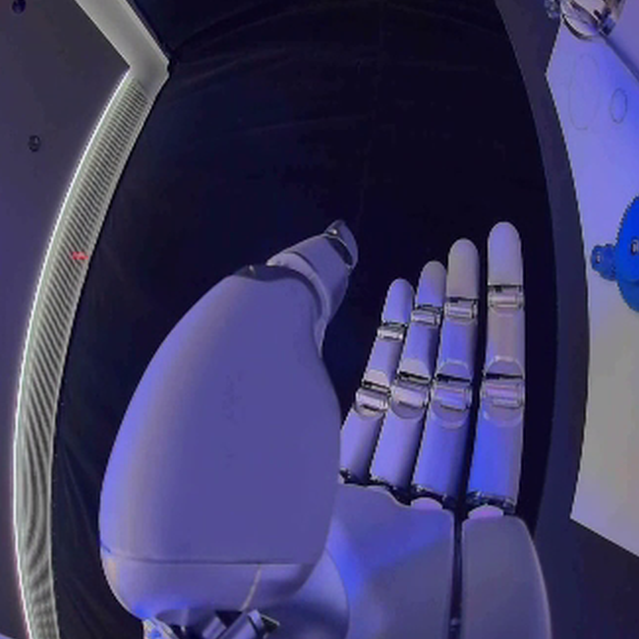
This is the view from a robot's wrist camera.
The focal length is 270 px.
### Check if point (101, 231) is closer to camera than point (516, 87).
no

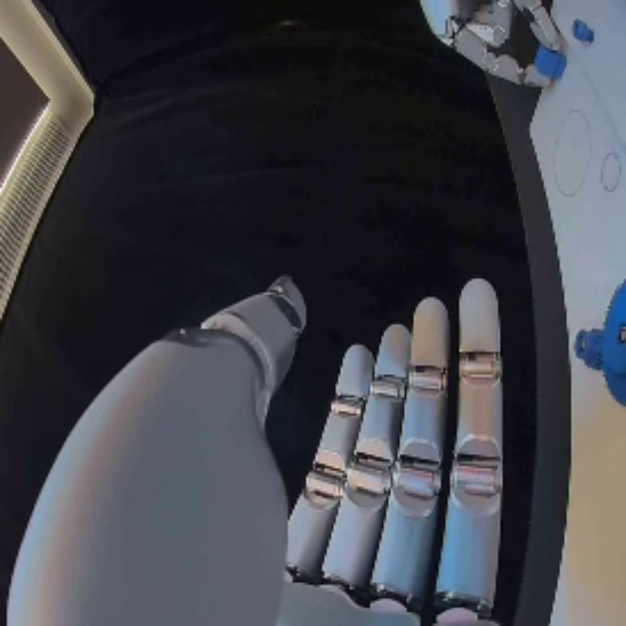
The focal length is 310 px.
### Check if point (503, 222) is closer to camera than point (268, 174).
yes

